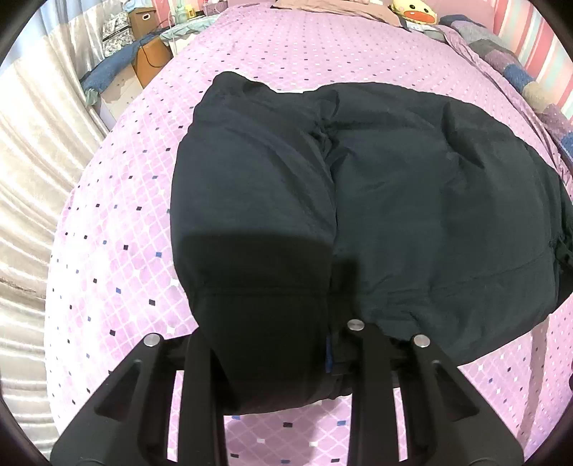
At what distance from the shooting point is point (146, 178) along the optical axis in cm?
26.0

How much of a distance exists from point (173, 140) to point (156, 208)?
118 millimetres

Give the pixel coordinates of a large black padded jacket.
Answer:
(376, 200)

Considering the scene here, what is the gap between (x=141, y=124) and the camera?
0.321m

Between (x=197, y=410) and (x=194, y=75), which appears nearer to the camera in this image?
(x=197, y=410)

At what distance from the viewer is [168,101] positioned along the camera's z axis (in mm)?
342

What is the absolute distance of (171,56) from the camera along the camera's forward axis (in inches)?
40.44

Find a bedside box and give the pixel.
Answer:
[147,21]

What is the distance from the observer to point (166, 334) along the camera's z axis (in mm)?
186

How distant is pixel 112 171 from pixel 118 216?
106 millimetres

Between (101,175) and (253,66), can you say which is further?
(253,66)

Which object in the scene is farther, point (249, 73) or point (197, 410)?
point (249, 73)

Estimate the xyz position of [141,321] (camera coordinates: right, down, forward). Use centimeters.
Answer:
(-15.0, 9.9, 18.9)

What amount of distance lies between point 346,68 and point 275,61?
0.491 feet

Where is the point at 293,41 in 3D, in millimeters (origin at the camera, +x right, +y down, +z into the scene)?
(32, -491, 427)

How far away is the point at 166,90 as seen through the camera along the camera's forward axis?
364 mm

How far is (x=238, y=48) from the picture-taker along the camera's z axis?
425 millimetres

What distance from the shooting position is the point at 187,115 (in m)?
0.311

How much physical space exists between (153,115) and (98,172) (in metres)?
0.148
